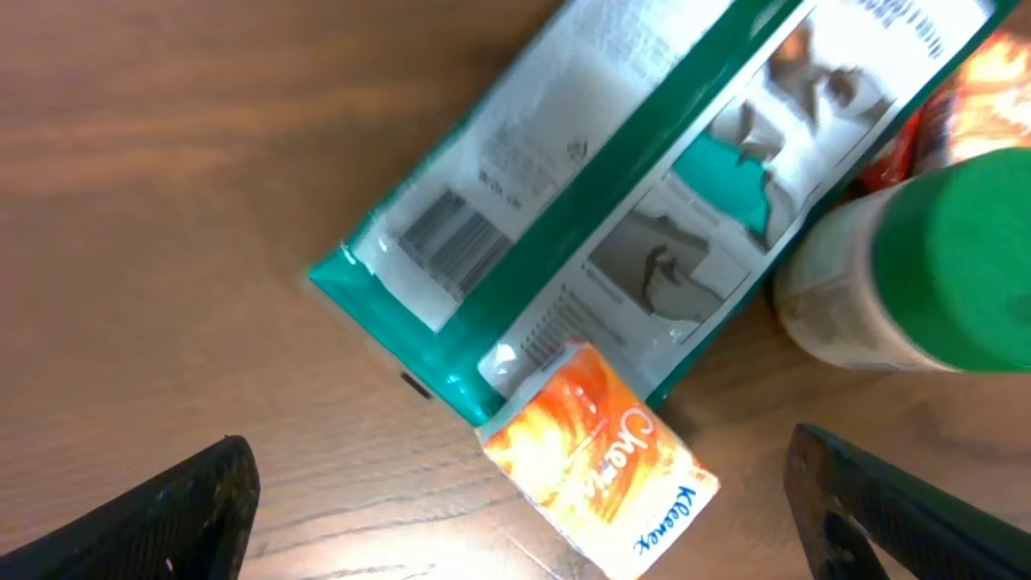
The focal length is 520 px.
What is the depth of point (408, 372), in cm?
21.2
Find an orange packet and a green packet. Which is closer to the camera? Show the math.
Orange packet: pixel (600, 464), depth ≈ 17.3 cm
Green packet: pixel (600, 215), depth ≈ 20.2 cm
Compare the depths: 17.3 < 20.2
Closer: orange packet
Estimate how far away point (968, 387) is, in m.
0.228
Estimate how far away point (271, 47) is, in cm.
22.8
